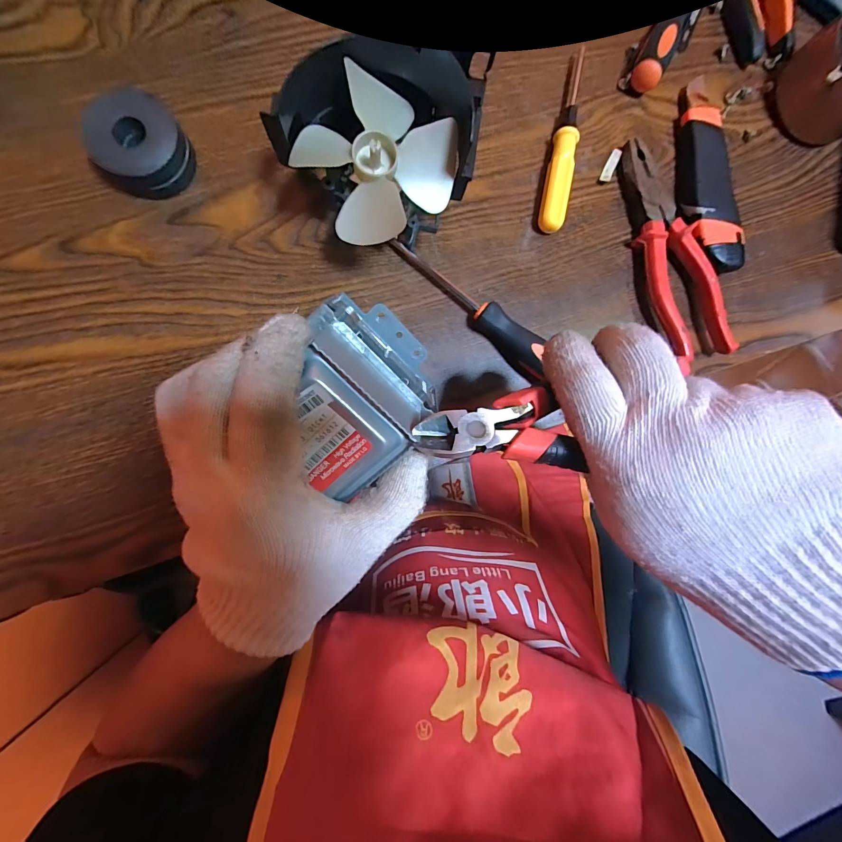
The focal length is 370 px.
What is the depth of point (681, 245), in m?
0.309
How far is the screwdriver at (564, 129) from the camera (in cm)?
31.3
